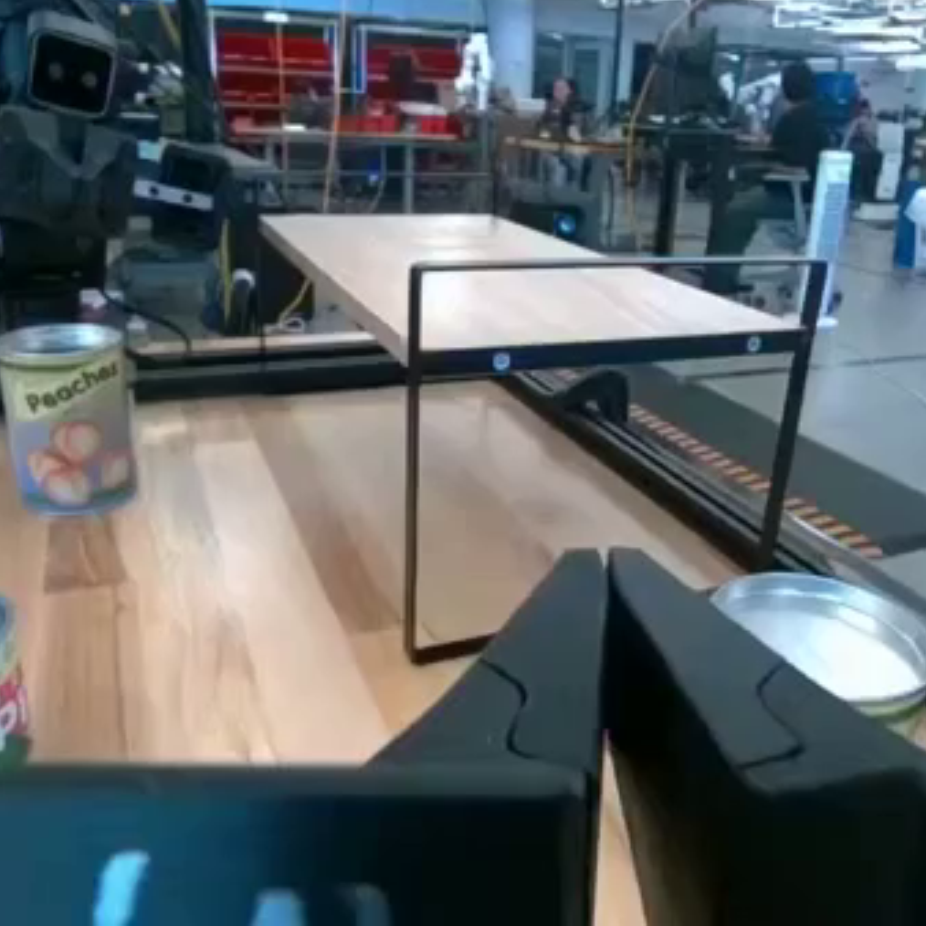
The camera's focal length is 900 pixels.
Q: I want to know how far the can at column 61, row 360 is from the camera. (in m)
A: 0.477
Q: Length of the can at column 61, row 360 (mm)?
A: 110
